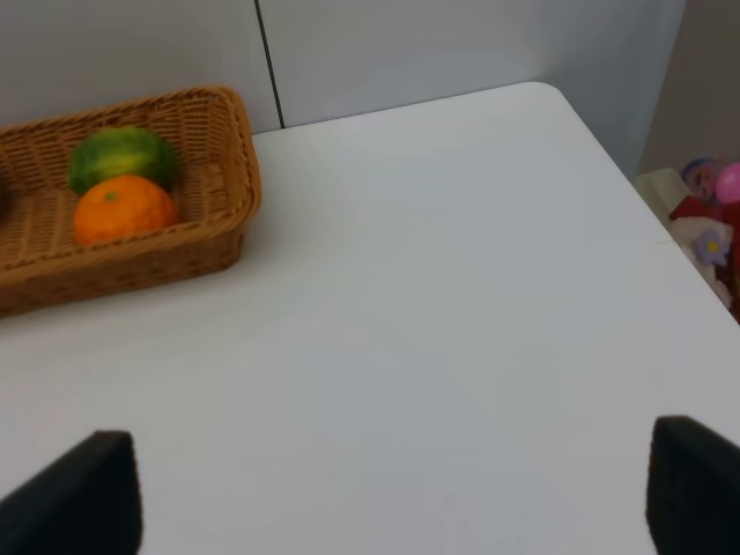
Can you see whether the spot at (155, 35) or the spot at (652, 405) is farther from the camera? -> The spot at (155, 35)
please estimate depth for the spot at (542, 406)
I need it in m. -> ~0.427m
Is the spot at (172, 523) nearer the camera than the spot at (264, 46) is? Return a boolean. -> True
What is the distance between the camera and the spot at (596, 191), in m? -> ~0.567m
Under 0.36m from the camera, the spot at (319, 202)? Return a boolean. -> False
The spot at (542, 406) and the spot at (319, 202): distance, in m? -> ~0.262m
